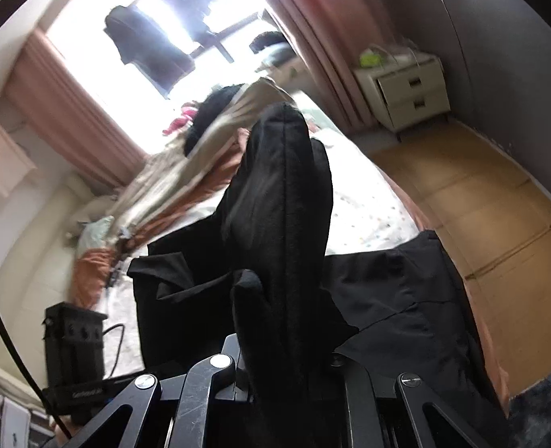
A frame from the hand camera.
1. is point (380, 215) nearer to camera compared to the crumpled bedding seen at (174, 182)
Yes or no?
yes
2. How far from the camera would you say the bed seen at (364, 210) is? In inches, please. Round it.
Looks like 17 inches.
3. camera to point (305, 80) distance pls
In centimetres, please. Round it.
Close to 136 centimetres.
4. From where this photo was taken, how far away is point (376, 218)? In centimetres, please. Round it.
40 centimetres.
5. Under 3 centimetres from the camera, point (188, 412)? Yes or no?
no
